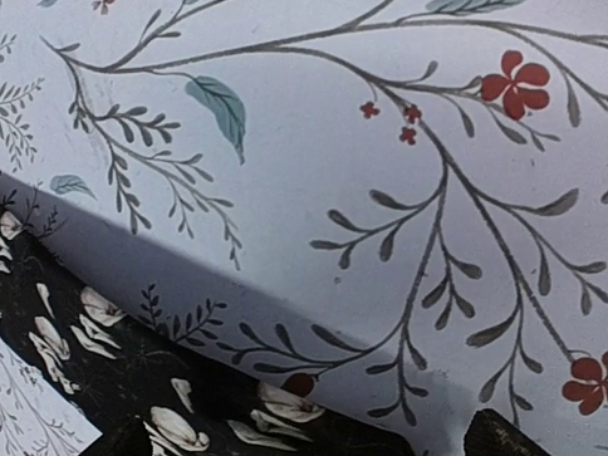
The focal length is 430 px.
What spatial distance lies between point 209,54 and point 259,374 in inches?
3.51

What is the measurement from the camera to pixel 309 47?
0.098 metres

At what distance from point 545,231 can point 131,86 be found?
4.68 inches

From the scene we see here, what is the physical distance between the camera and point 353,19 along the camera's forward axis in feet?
0.307

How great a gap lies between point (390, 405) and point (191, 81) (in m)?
0.102

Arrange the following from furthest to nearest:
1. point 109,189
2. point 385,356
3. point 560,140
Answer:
point 109,189, point 385,356, point 560,140

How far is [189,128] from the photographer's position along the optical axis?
112mm

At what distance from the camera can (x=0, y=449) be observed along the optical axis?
0.187m

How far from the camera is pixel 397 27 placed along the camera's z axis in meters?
0.091

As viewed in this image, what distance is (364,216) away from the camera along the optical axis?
3.92 inches

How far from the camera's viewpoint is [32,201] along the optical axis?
13.9 centimetres

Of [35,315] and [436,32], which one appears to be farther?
[35,315]

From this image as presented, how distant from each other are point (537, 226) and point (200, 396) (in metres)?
0.094

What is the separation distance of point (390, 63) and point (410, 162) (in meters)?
0.024

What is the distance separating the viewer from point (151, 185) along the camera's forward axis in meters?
0.119

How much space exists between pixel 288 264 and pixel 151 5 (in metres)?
0.086

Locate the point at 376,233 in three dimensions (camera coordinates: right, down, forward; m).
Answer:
(0.017, 0.001, 0.099)

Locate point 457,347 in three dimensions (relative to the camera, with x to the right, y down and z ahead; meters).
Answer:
(0.037, 0.029, 0.096)

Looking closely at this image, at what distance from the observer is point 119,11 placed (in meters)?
0.115

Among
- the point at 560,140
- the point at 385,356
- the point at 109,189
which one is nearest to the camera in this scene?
the point at 560,140

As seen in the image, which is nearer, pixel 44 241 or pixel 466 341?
pixel 466 341

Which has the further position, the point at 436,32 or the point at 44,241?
the point at 44,241

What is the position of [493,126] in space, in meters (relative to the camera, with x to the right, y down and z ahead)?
(0.042, -0.022, 0.087)
